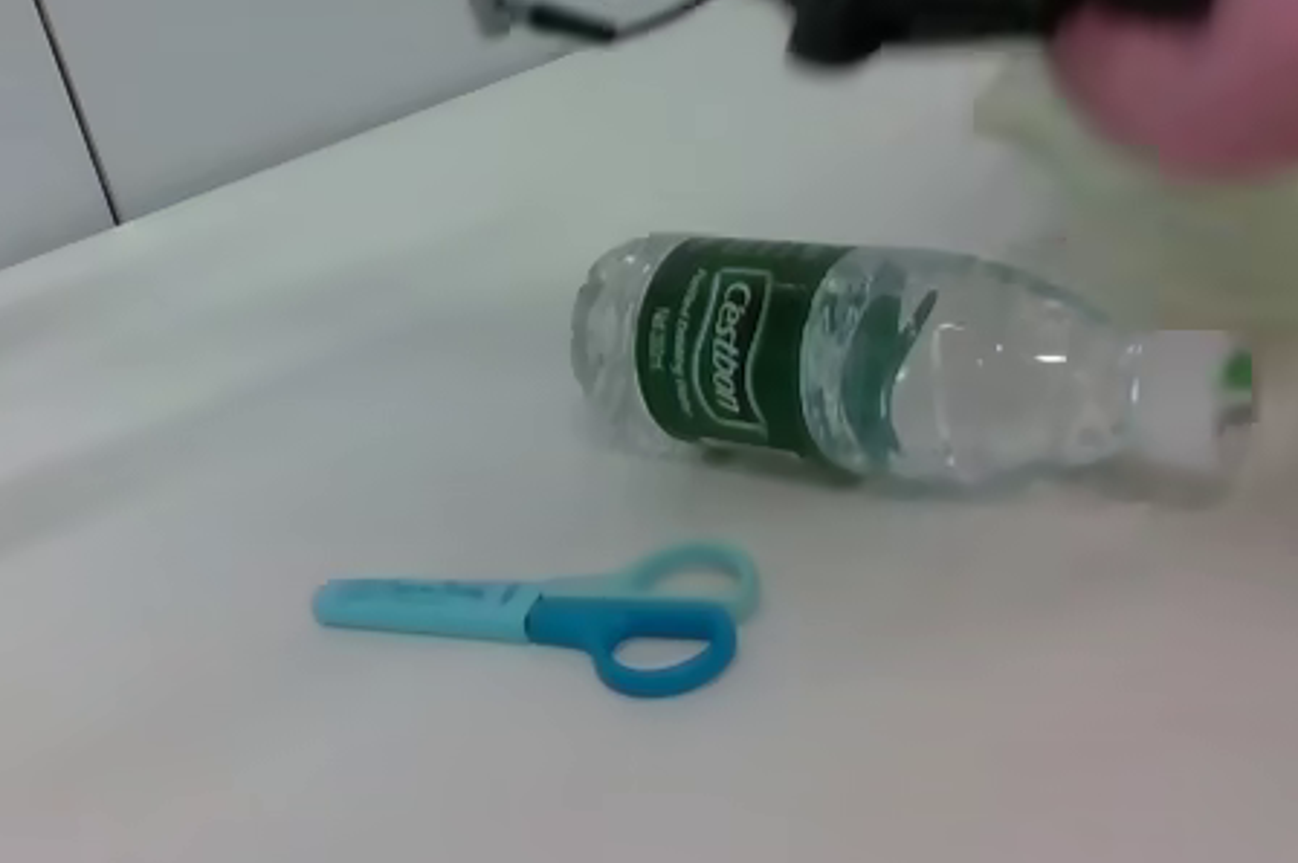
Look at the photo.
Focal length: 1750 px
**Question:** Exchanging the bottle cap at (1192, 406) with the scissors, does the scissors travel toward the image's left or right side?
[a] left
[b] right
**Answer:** [b] right

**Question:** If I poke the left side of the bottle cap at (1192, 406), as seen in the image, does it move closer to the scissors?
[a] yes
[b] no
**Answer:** [b] no

